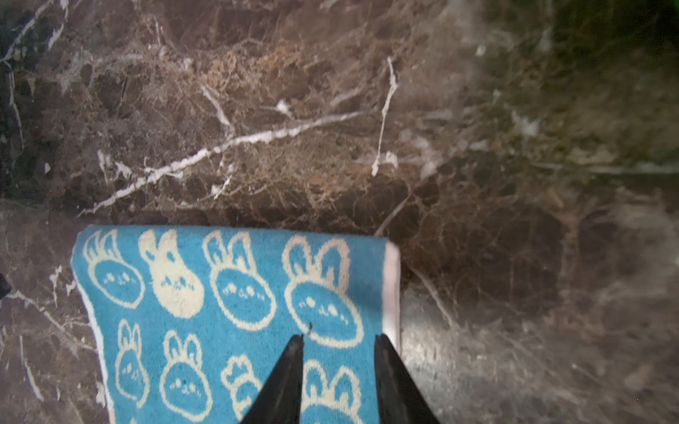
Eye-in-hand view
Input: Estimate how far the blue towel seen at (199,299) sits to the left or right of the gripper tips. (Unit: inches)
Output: 3.8in left
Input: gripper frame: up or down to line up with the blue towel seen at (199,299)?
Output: down
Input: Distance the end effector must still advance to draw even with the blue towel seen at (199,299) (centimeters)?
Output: 6.4cm
